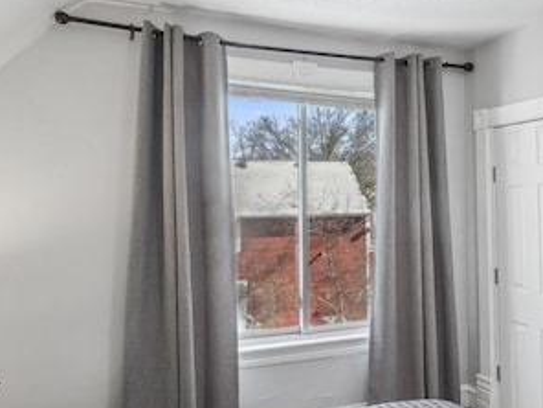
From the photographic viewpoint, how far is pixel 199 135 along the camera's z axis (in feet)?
9.53

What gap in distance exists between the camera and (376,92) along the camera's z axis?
317 centimetres

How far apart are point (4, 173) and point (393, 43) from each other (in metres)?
2.16

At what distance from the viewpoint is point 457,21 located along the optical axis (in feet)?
9.23

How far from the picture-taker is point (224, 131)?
9.50 ft

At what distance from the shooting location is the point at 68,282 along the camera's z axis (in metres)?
2.83

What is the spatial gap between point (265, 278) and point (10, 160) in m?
1.37

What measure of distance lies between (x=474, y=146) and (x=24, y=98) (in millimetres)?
2447

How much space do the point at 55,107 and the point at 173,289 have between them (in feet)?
3.36

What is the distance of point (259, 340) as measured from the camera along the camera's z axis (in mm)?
3143

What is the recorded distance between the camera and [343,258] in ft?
10.9

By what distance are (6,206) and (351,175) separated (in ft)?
5.80

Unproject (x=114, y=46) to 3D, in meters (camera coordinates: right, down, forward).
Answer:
(-0.74, -0.78, 2.90)

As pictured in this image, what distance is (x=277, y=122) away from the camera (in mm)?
3230

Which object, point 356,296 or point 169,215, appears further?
point 356,296

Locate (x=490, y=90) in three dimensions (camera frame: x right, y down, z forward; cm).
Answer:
(134, -69, 315)

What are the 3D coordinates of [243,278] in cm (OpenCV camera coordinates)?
(-14, 42, 316)

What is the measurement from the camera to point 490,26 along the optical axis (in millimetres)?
2882

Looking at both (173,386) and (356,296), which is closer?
(173,386)

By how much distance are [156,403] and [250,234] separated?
0.98 metres
